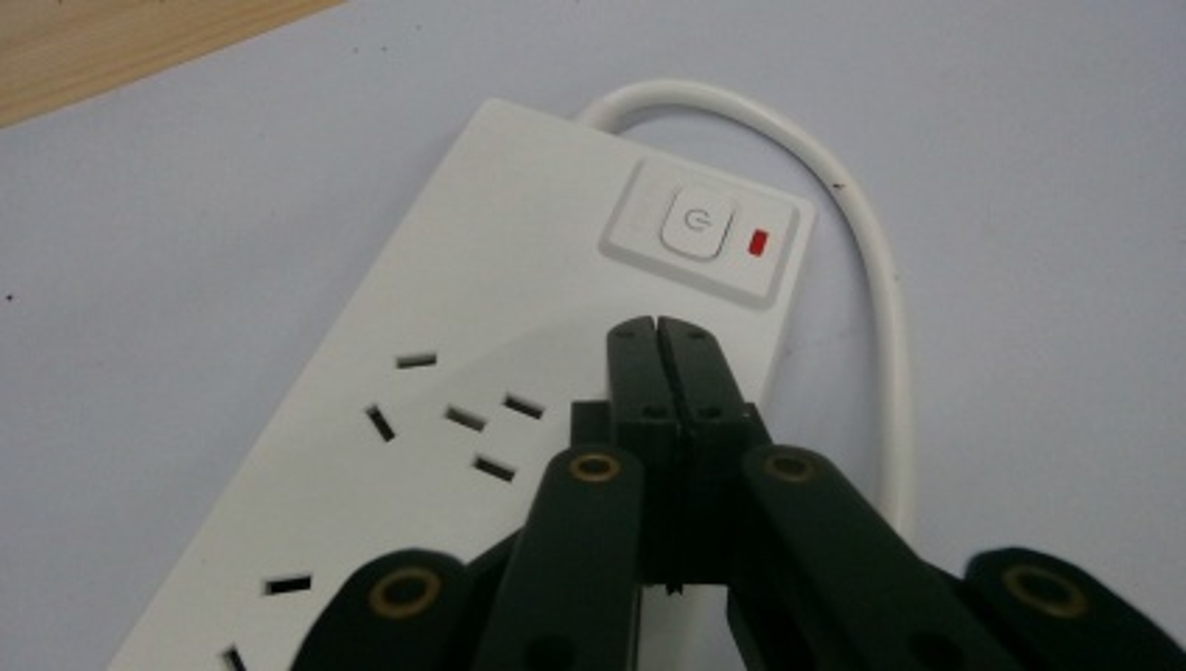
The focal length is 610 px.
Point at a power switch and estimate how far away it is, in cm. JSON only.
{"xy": [703, 211], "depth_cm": 13.3}
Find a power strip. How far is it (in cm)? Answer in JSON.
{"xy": [569, 230], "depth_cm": 13.2}
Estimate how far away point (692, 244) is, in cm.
12.9
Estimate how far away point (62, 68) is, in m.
0.212
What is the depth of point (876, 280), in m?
0.150
